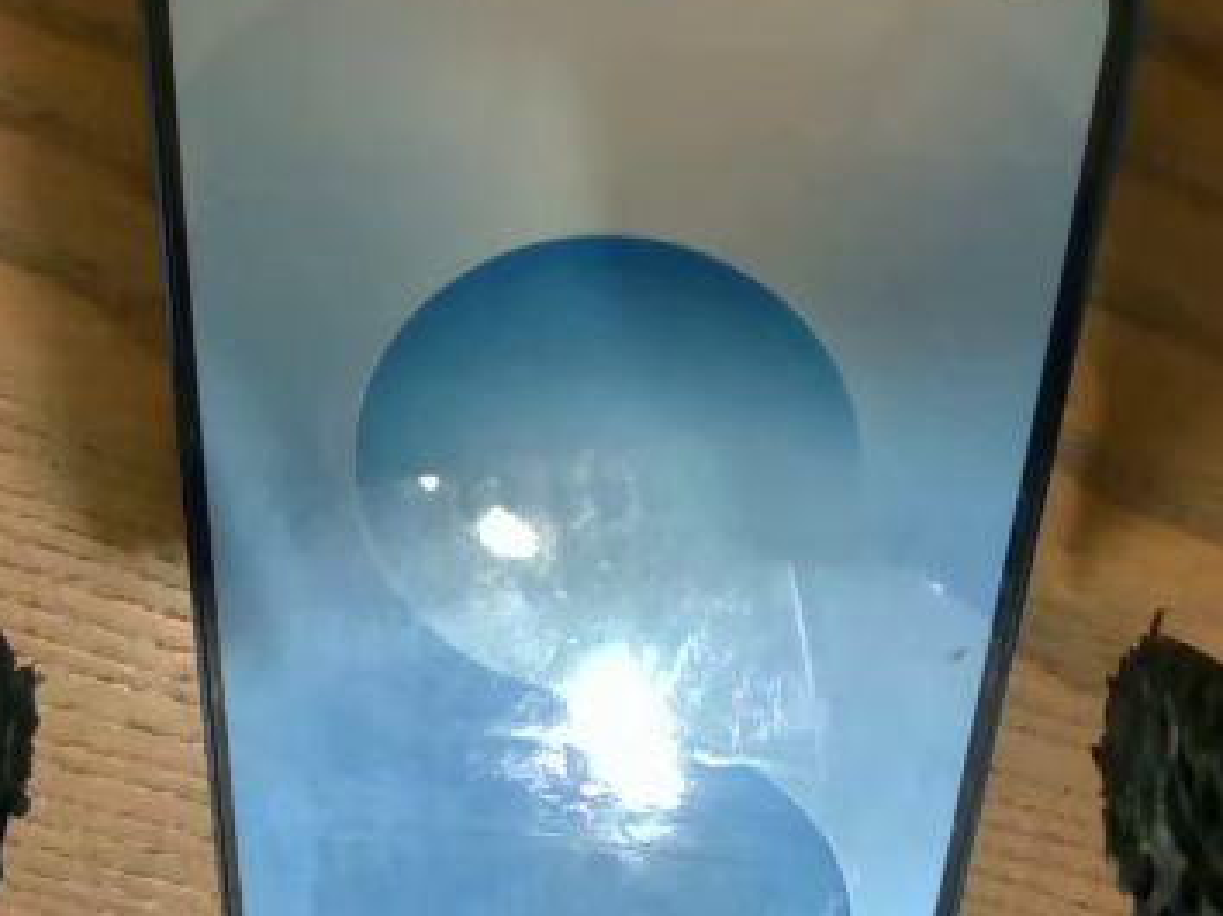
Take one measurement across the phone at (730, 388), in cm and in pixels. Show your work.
Physical span ≈ 7.6 cm
Endpoints: (177, 388), (1062, 388)
Apparent span = 1062 − 177 = 885 px
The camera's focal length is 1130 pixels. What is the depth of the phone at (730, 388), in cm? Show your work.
Distance from the camera = focal length × physical span / apparent span = 1130 × 7.6 / 885 = 9.7 cm
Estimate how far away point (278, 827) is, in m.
0.112
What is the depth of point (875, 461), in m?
0.097
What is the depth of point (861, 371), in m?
0.095
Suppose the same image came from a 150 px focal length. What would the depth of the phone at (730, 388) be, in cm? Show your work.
Distance from the camera = focal length × physical span / apparent span = 150 × 7.6 / 885 = 1.3 cm
